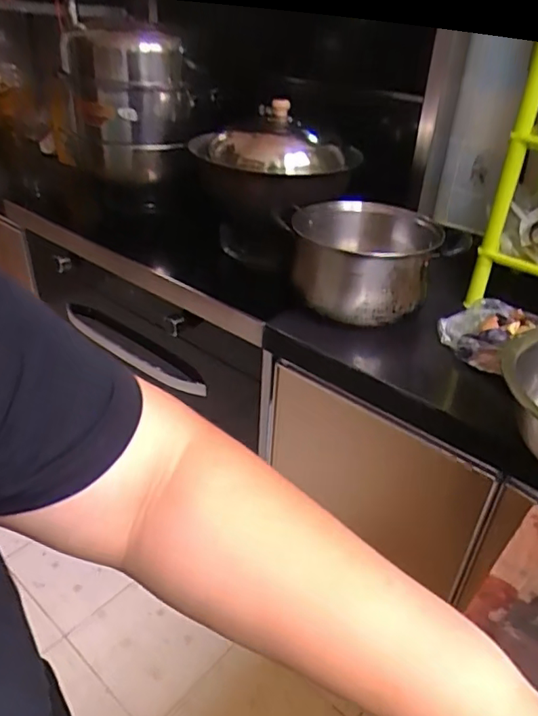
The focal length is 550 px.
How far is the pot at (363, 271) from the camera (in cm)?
97.6
